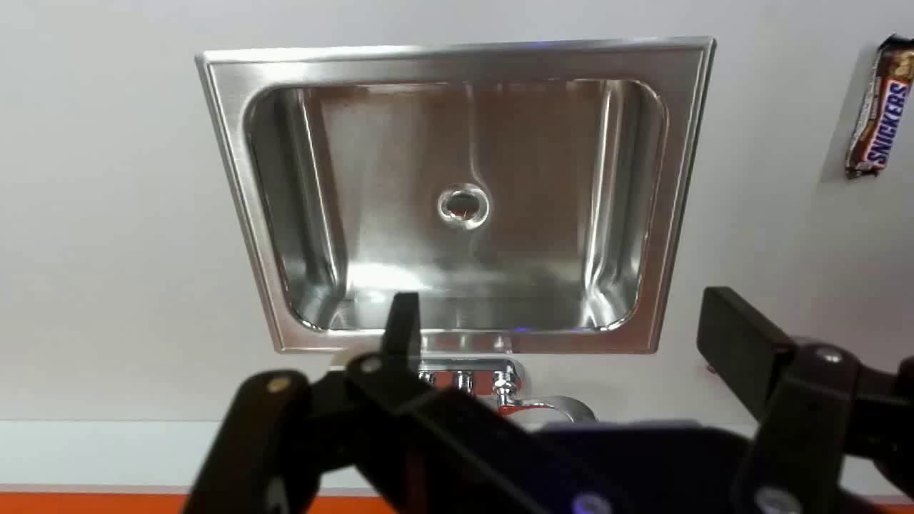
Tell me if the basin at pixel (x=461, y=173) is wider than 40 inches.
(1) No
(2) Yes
(1) No
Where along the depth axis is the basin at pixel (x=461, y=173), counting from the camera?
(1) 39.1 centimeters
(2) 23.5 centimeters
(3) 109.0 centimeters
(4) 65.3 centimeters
(4) 65.3 centimeters
